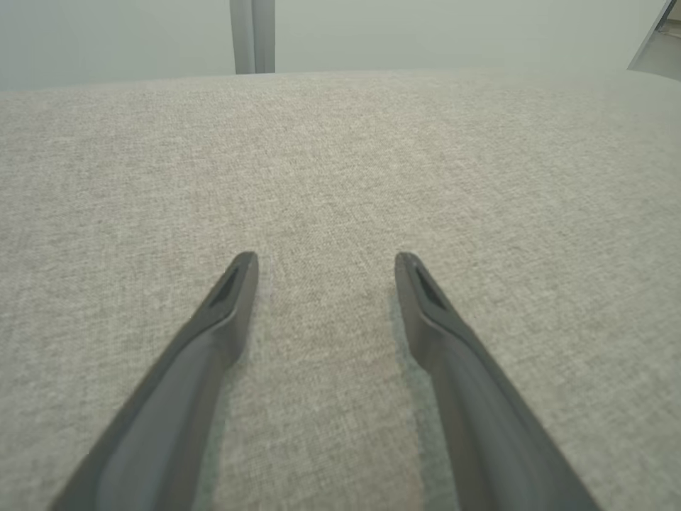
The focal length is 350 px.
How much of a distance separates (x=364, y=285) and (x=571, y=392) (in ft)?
0.206

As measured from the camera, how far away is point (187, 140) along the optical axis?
160 millimetres

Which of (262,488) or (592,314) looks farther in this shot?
(592,314)

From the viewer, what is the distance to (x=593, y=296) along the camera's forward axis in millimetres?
121

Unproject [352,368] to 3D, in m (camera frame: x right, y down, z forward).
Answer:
(0.003, 0.030, 0.092)

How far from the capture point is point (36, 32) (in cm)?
39.1

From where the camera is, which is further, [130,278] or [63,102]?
[63,102]

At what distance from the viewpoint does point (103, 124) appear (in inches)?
6.47

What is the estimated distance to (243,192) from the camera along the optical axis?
0.135m

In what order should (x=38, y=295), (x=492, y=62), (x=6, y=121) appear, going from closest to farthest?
(x=38, y=295) → (x=6, y=121) → (x=492, y=62)

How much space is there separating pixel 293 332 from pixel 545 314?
0.080 m

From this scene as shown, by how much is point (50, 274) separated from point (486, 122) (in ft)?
0.753

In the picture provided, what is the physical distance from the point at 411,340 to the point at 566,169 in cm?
14.9

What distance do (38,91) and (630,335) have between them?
12.66 inches

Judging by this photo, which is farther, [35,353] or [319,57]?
[319,57]

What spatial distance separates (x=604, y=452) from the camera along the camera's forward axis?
88 mm

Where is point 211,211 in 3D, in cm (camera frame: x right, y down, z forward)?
(-4.8, -1.6, 12.5)

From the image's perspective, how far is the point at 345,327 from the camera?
10.0 cm

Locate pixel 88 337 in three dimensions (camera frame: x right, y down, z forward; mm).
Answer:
(-67, 22, 87)

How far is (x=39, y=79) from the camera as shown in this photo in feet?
1.386

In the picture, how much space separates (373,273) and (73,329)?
88 mm

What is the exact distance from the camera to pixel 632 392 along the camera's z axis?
0.100 metres

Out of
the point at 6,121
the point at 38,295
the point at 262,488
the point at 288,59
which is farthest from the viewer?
the point at 288,59
